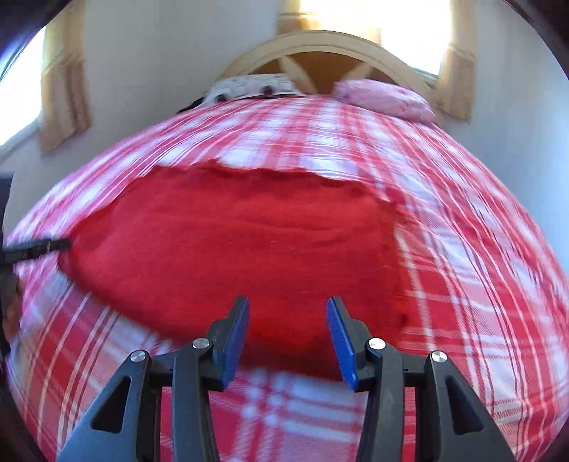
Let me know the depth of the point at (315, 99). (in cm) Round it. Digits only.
103
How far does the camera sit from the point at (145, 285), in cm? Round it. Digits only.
16
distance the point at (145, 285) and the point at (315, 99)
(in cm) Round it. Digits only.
126
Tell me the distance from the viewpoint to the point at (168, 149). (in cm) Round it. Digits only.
43
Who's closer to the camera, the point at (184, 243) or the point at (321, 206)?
point at (184, 243)
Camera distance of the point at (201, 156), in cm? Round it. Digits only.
38
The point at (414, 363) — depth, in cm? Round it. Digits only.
6
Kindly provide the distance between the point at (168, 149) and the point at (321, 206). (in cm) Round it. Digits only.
42
